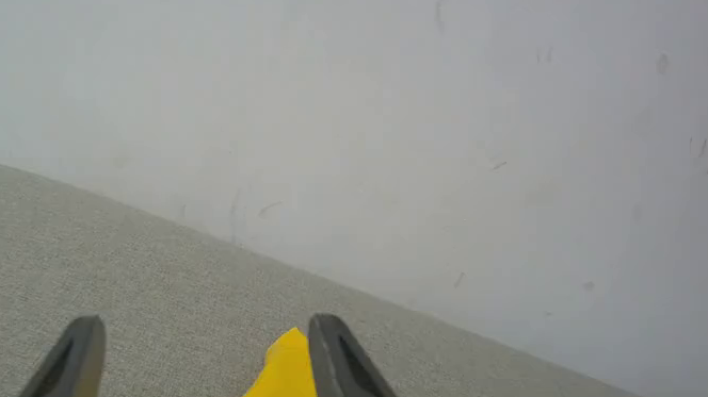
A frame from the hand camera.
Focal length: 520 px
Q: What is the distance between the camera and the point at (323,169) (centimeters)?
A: Maybe 57.6 cm.
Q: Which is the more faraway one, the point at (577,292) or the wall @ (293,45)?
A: The point at (577,292) sits farther back.
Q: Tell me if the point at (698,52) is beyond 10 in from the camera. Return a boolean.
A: True
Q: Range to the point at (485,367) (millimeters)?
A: About 417 mm from the camera.
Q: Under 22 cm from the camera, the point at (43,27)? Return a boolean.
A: False
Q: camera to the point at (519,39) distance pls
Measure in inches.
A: Its depth is about 21.2 in.
